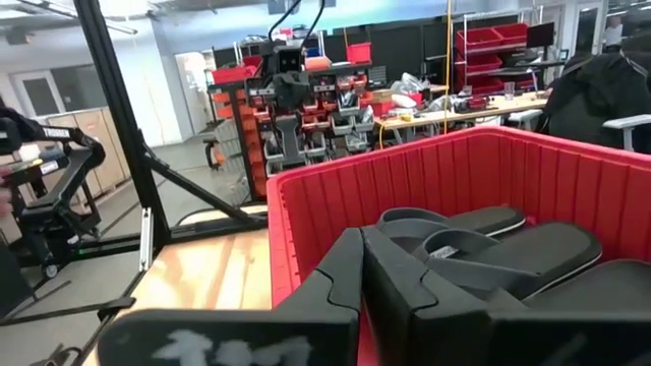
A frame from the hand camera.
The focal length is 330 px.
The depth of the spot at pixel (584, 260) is 0.364 m.
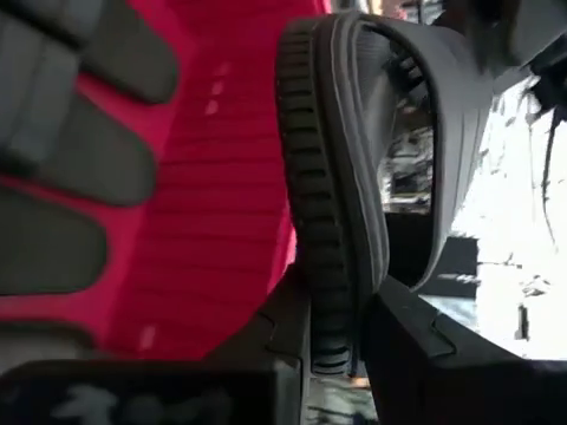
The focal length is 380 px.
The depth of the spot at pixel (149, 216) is 0.455 m.
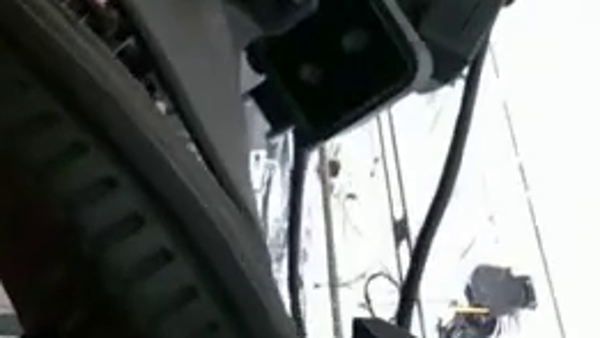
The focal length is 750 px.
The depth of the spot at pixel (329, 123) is 0.295 m.
